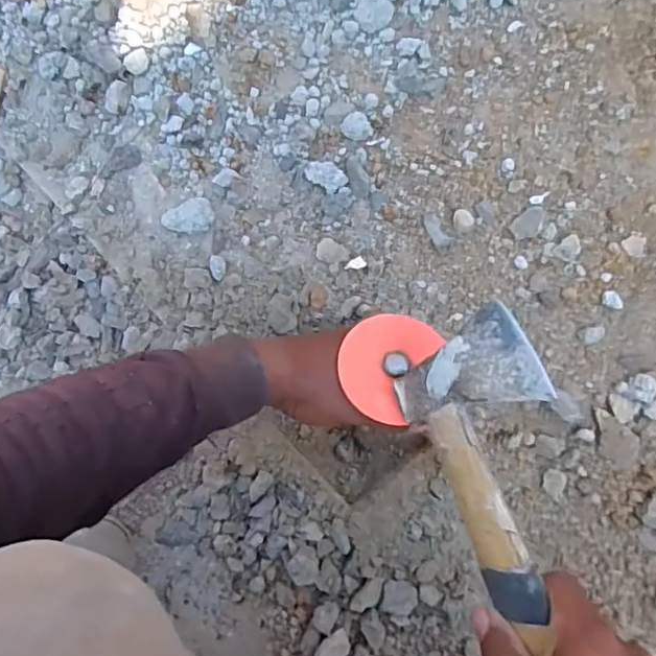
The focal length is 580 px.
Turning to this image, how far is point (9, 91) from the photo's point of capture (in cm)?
53.8

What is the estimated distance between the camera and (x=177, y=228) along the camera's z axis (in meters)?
0.535

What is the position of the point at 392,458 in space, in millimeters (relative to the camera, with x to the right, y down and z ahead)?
(63, 131, 608)

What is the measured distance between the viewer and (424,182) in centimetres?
54.9

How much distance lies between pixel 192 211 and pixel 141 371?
22.7 cm

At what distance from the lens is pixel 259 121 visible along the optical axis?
55.4 cm

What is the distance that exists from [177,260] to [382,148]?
222mm

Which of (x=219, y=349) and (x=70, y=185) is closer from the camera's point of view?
(x=219, y=349)

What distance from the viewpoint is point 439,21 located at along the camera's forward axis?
20.76 inches

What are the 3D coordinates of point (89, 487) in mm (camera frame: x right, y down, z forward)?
(-132, 88, 316)

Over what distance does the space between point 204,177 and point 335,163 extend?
131 mm

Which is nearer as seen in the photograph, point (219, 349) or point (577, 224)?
point (219, 349)

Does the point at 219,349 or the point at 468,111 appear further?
the point at 468,111

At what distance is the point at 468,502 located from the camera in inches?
13.61

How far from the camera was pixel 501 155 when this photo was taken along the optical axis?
545 mm

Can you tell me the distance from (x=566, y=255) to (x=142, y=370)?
39.1 cm

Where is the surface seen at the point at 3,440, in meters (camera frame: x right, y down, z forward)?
(-0.165, 0.057, 0.286)

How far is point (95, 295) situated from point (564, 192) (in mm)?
448

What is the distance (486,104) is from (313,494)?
0.389 metres

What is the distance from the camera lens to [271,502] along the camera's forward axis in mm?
534

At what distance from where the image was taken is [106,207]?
1.796 ft
